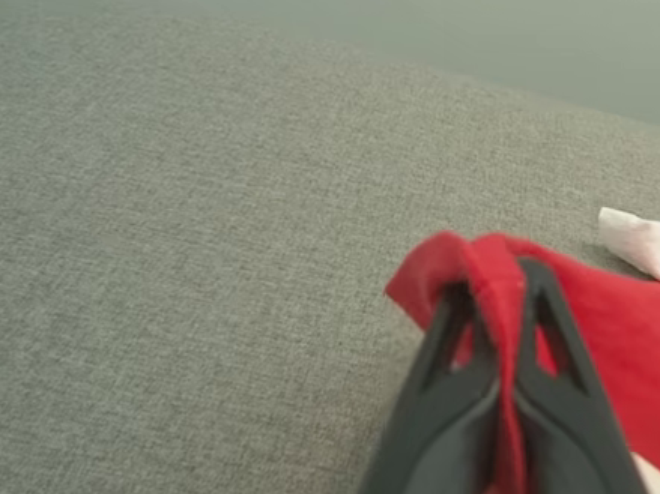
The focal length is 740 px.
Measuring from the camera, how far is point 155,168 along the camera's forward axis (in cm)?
28.9

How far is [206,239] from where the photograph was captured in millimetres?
261

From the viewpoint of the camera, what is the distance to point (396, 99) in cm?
35.2

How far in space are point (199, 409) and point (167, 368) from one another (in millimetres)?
17

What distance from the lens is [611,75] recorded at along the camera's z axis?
2.110ft

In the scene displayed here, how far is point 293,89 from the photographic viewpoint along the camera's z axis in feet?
1.14

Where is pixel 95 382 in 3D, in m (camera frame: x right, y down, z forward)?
(-0.062, 0.037, 0.215)

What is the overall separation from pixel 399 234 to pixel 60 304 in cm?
11.2

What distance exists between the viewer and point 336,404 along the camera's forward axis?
21.4 cm

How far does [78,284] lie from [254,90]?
13.6 centimetres

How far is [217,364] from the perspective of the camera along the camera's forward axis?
22.2 centimetres

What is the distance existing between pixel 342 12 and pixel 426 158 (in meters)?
0.36

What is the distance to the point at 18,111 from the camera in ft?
1.01

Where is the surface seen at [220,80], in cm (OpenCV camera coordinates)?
(-4.8, -7.6, 34.7)

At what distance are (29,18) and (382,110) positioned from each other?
16.9 centimetres

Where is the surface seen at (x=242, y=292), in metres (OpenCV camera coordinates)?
(-0.027, 0.014, 0.243)

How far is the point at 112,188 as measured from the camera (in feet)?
0.91

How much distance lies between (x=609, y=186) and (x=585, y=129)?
58 millimetres
